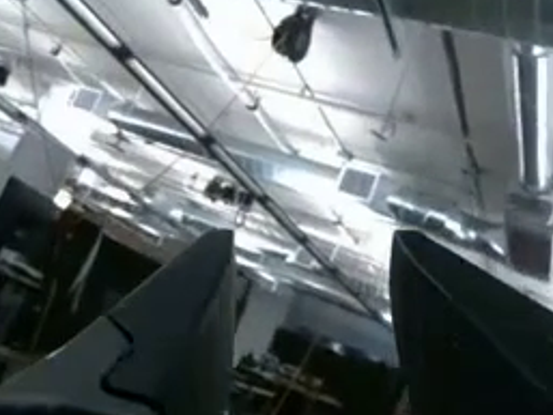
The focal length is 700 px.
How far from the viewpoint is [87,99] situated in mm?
5608

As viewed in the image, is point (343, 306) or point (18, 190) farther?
point (343, 306)

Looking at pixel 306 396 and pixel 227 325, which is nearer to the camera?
pixel 227 325

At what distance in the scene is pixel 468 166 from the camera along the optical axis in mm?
4970

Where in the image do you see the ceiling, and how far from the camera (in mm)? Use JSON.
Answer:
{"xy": [373, 115], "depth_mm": 4867}

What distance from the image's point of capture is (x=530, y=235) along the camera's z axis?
5023 millimetres

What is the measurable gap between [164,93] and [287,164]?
145.9 cm

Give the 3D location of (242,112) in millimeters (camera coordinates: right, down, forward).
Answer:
(-280, -766, 5557)

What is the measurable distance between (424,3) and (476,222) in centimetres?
310.6

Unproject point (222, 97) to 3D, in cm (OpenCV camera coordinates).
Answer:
(-42.9, -87.5, 547.0)

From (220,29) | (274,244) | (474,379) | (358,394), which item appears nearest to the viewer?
(474,379)

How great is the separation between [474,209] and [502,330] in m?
5.633

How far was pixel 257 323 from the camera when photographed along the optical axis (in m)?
5.789

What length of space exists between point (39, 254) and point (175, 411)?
5.066 metres

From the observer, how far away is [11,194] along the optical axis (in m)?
4.851

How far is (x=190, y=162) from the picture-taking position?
5.811 metres

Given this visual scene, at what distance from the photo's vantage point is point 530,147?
4046 mm

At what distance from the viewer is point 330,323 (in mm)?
5641
